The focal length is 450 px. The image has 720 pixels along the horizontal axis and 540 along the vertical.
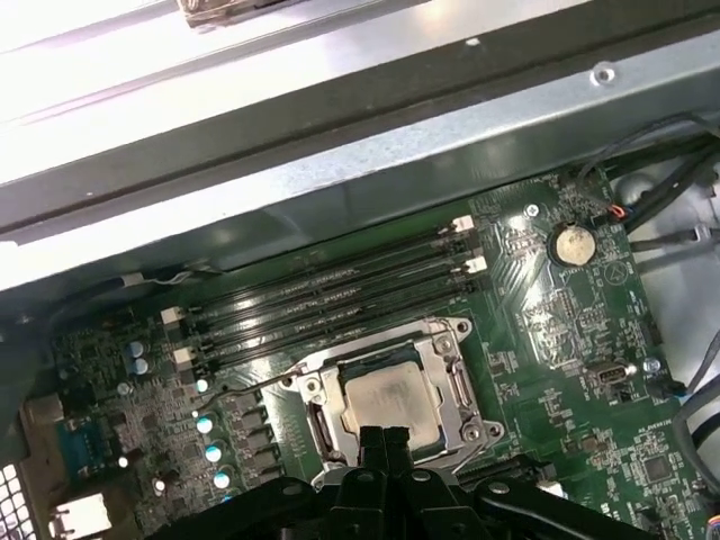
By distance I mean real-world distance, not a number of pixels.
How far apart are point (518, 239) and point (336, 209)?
111 millimetres

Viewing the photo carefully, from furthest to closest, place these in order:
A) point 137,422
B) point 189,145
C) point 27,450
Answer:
point 137,422, point 27,450, point 189,145

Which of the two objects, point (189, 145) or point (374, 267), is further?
point (374, 267)

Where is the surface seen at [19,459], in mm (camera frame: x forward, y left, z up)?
(195, 149, -81)

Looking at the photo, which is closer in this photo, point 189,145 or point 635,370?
point 189,145

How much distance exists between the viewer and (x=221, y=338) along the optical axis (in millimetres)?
227

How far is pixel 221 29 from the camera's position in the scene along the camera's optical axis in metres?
0.261

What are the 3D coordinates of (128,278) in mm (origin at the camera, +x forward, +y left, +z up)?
(185, 95, -1)

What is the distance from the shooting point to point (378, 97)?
8.0 centimetres

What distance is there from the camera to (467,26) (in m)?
0.262

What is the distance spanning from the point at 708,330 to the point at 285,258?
0.763 ft

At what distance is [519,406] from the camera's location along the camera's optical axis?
0.748ft

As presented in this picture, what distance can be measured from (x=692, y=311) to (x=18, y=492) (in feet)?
1.119

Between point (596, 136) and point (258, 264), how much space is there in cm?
16.4

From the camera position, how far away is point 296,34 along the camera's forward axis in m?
0.262

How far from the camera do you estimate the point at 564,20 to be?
80 millimetres

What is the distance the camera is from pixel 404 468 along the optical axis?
12.3cm

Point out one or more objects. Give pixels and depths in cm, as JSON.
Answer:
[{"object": "cpu", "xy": [389, 399], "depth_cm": 22.0}, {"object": "coin battery", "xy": [574, 245], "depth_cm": 22.4}]
